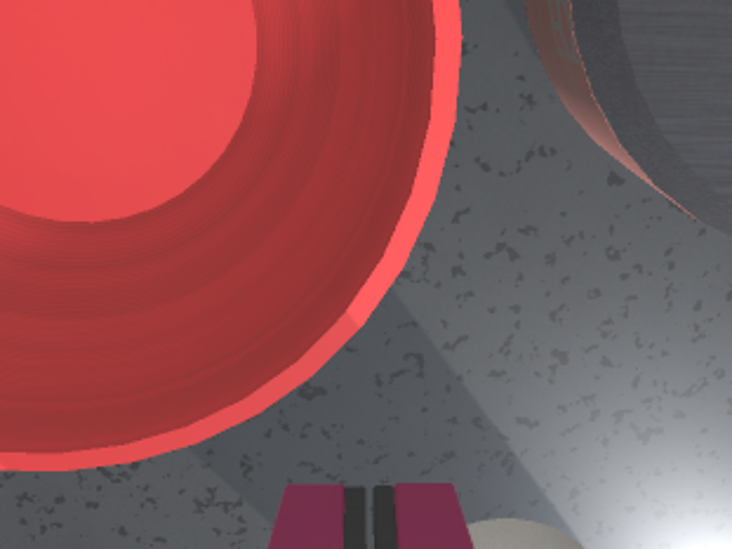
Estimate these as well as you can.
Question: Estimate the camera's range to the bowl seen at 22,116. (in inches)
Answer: 4.8 in.

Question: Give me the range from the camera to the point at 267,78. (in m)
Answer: 0.119 m.

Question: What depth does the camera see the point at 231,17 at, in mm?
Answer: 117 mm.

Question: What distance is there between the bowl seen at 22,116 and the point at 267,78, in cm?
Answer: 3.9 cm.

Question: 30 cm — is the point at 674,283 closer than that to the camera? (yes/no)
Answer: Yes.

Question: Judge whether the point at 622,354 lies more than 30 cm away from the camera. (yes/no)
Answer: No.

